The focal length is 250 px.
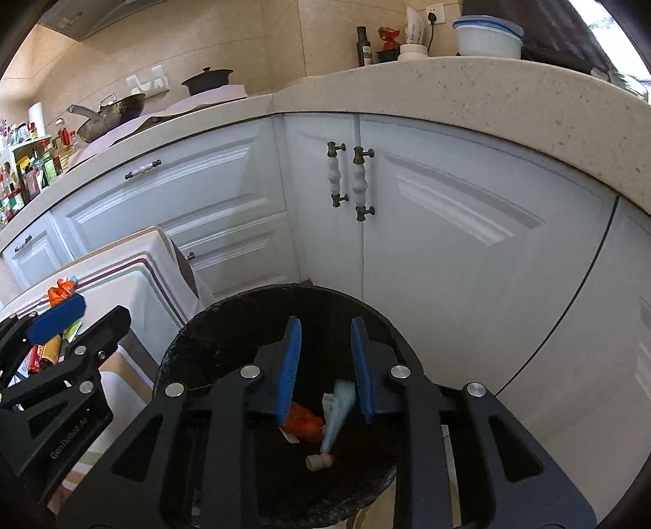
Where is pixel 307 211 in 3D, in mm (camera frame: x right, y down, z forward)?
(-53, -142, 689)

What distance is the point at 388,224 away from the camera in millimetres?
361

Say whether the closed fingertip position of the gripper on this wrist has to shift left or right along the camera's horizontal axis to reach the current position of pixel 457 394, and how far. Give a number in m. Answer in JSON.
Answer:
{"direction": "right", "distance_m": 0.044}

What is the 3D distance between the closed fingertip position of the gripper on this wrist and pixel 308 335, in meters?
0.207

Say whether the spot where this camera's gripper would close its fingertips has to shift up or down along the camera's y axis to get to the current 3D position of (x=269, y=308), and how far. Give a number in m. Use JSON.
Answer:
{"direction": "down", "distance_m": 0.023}

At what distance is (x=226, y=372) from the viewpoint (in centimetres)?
30.4

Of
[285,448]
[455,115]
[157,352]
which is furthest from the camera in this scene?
[285,448]

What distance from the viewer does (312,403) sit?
1.085ft

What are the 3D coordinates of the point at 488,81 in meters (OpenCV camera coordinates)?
(0.111, -0.124, 0.111)

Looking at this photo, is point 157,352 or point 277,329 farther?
point 277,329

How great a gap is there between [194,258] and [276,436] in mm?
637

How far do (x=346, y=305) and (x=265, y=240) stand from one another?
597mm

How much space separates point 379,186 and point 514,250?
0.215m

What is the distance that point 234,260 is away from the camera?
81.5cm

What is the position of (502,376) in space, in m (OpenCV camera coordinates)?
(0.205, 0.133, 0.217)

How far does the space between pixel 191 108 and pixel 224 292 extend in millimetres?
635

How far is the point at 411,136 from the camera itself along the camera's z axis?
0.247 meters

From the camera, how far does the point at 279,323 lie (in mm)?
324

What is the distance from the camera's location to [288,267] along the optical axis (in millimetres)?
925

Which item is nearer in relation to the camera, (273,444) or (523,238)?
(523,238)

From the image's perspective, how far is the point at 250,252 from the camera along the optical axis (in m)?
0.825

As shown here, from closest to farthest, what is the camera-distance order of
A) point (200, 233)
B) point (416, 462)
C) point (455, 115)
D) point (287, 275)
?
point (416, 462) < point (455, 115) < point (200, 233) < point (287, 275)

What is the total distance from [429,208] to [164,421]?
0.295 m

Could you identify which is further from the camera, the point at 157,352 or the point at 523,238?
the point at 157,352

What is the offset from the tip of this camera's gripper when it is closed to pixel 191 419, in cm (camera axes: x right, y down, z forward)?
(-4.4, 1.4, -6.9)

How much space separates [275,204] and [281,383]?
74.4 centimetres

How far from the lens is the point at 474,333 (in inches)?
10.02
